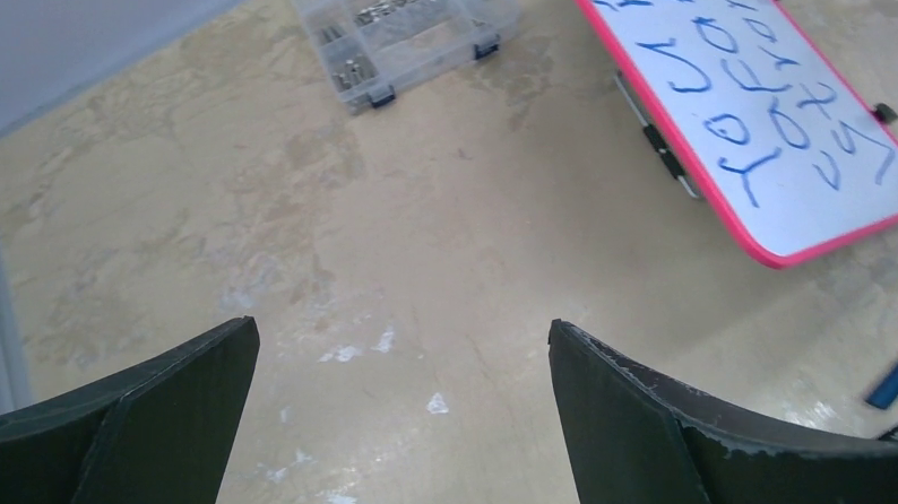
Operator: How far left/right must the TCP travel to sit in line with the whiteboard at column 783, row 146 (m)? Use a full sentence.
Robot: The horizontal offset in the image from the tool tip to the whiteboard at column 783, row 146 is 0.234m right.
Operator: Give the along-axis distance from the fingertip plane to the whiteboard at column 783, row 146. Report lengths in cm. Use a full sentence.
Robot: Along the gripper's pointing direction, the whiteboard at column 783, row 146 lies ahead of the fingertips by 17.0cm.
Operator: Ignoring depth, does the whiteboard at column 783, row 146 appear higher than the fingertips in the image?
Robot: Yes.
